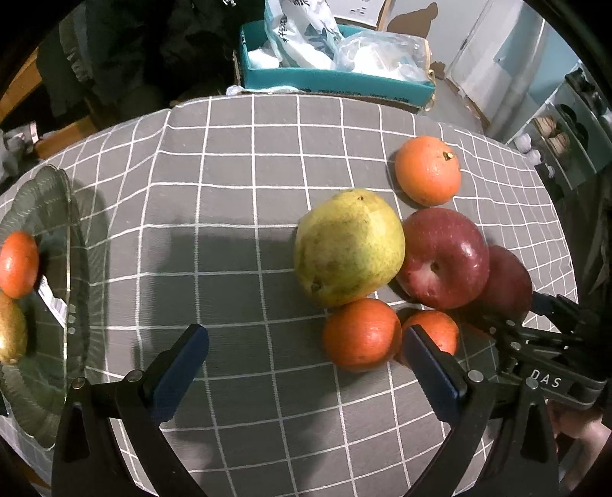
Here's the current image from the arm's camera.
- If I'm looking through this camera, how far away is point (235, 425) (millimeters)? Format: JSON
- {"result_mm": 111}
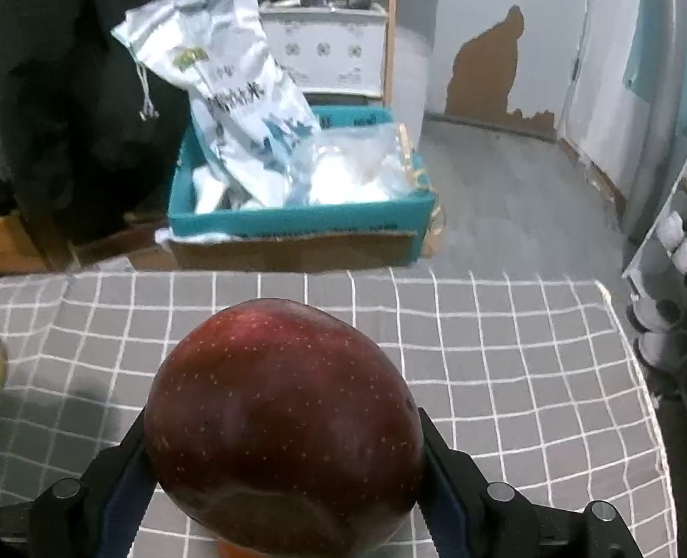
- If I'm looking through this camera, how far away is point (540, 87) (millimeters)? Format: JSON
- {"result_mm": 1403}
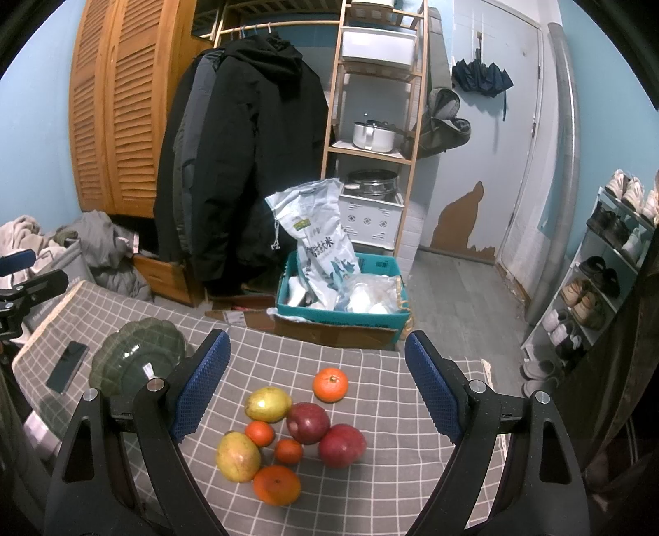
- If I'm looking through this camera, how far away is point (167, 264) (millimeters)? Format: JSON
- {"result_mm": 933}
